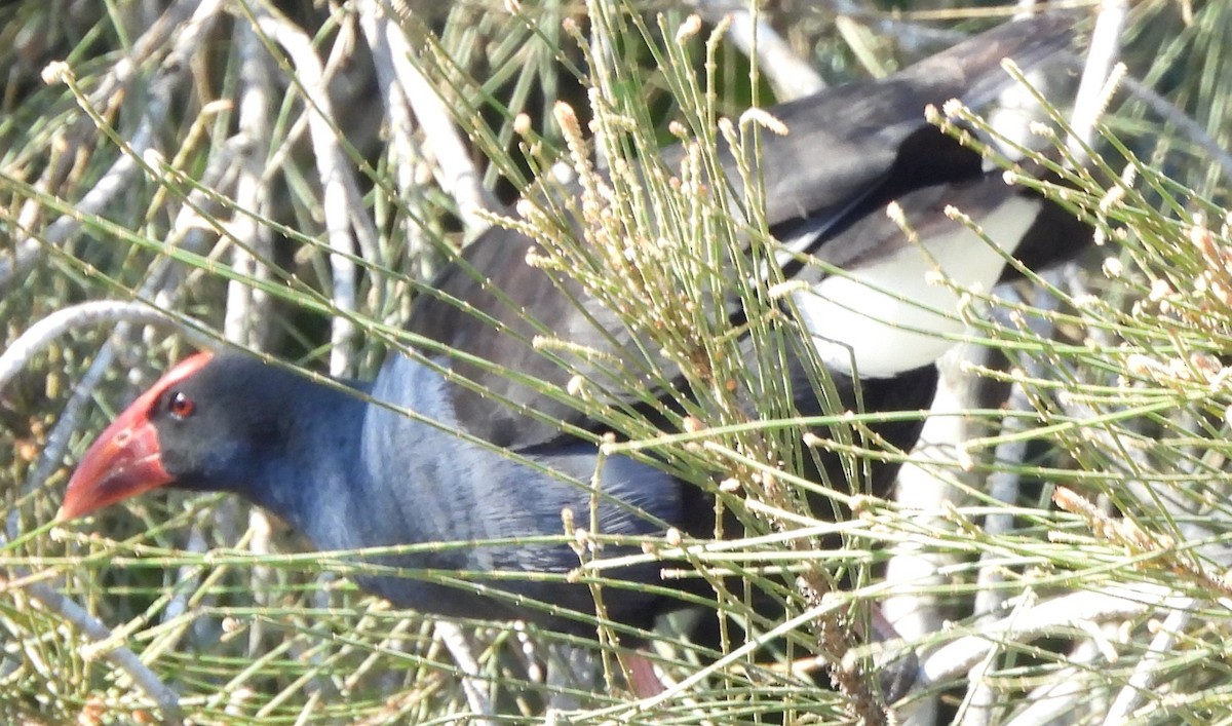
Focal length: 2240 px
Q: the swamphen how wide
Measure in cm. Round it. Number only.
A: 13
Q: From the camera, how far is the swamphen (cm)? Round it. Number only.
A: 74
